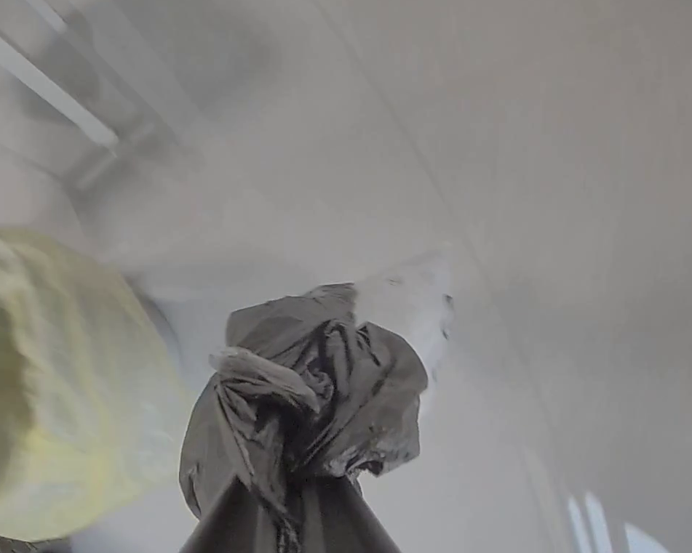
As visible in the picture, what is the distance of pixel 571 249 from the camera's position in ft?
1.399

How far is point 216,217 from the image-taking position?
45.4 centimetres

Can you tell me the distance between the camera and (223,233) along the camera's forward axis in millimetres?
451

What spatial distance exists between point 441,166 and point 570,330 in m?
0.245

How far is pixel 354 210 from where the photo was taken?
0.446 metres

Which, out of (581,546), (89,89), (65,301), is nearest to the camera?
(65,301)

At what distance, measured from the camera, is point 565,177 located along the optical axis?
440 millimetres

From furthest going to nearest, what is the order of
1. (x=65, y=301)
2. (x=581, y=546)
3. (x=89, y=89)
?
(x=89, y=89)
(x=581, y=546)
(x=65, y=301)

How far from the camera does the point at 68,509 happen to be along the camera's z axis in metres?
0.185

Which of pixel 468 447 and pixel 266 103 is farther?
pixel 266 103

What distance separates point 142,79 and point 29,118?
260 mm

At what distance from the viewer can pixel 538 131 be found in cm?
45.1

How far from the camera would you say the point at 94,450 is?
0.186 m

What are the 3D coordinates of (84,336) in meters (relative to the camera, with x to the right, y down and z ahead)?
(-0.157, 0.039, 0.194)

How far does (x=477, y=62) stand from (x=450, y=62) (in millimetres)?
38

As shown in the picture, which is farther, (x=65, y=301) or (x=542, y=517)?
(x=542, y=517)

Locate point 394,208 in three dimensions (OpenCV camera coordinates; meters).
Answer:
(0.058, -0.080, 0.444)

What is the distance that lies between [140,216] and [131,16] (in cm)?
41.4

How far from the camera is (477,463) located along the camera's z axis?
0.392 metres

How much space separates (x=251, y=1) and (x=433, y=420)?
2.150 feet

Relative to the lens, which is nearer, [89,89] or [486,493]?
[486,493]

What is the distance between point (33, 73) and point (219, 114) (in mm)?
249

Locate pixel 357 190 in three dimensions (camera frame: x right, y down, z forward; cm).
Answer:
(1.5, -10.4, 45.0)
